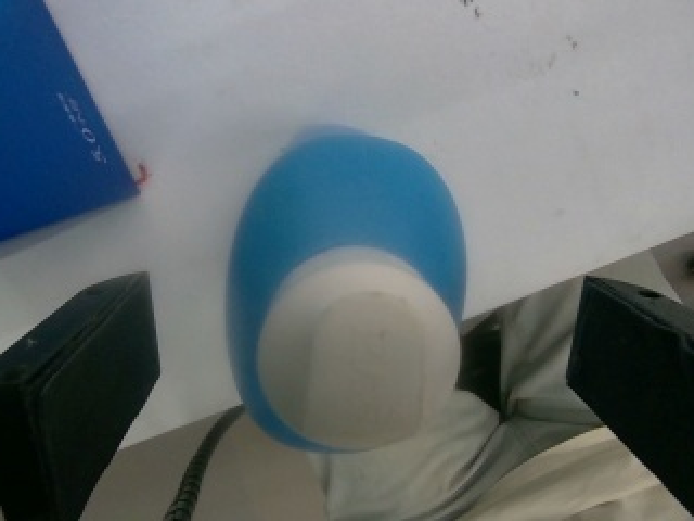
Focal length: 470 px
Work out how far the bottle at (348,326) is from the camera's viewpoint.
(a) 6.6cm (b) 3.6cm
(a)
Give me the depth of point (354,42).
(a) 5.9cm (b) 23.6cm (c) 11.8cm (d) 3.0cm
(b)
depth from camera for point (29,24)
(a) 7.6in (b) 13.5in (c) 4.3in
(a)
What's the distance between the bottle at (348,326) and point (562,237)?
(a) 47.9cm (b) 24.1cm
(b)
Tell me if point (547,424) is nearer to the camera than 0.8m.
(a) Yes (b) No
(a)
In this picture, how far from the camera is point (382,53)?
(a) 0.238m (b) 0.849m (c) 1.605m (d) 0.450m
(a)
